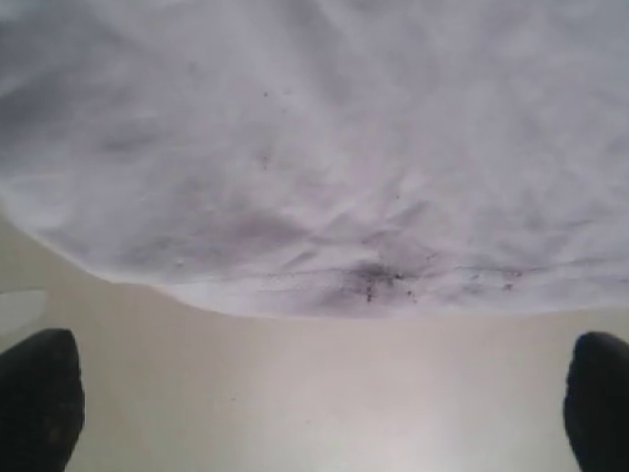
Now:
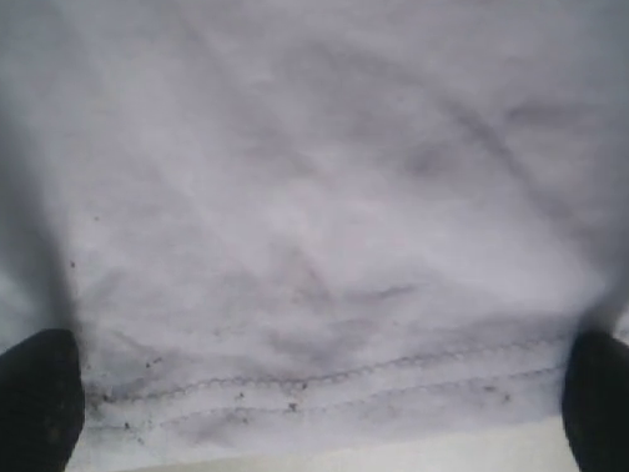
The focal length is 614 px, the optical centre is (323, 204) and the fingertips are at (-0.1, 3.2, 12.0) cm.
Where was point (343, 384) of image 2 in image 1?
[541, 274]
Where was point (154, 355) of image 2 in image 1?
[432, 252]
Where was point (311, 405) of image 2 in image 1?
[519, 285]
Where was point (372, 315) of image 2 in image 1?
[565, 235]
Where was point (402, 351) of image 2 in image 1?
[579, 257]
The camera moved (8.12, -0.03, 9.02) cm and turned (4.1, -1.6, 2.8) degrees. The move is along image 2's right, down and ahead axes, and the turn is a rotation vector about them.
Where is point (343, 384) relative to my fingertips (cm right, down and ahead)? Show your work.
Same point in image 1: (541, 274)
Lens distortion: small
Without the rotation = (541, 274) rotated by (-4.1, 1.6, -2.8) degrees = (567, 308)
Parallax in x = 567 - 343 = 224 px
Pixels from centre = 567 - 323 = 244 px
Depth = (focal length * move right - pixels from centre * move ahead) / parallax = (614 * 8.12 - 244 * 9.02) / 224 = (4985.68 - 2200.88) / 224 = 2784.8 / 224 = 12.4 cm
Right of the camera = (x - centre x) * depth / focal length = (343 - 323) * 12.4 / 614 = 0.4 cm
Down from the camera = (y - centre y) * depth / focal length = (384 - 204) * 12.4 / 614 = 3.6 cm
From the fingertips = (right, down, depth) - fingertips = (0.4, 3.6, 12.4) - (-0.1, 3.2, 12.0) = (0.5, 0.4, 0.4) cm
Would the fingertips close on that exact spot? yes
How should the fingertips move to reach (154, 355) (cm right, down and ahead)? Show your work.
Same point in image 1: (432, 252)
Lens distortion: small
Without the rotation = (432, 252) rotated by (-4.1, 1.6, -2.8) degrees = (454, 291)
Parallax in x = 454 - 154 = 300 px
Pixels from centre = 454 - 323 = 131 px
Depth = (focal length * move right - pixels from centre * move ahead) / parallax = (614 * 8.12 - 131 * 9.02) / 300 = (4985.68 - 1181.62) / 300 = 3804.06 / 300 = 12.7 cm
Right of the camera = (x - centre x) * depth / focal length = (154 - 323) * 12.7 / 614 = -3.5 cm
Down from the camera = (y - centre y) * depth / focal length = (355 - 204) * 12.7 / 614 = 3.1 cm
From the fingertips = (right, down, depth) - fingertips = (-3.5, 3.1, 12.7) - (-0.1, 3.2, 12.0) = (-3.4, -0.1, 0.7) cm
Would the fingertips close on that exact spot? maybe
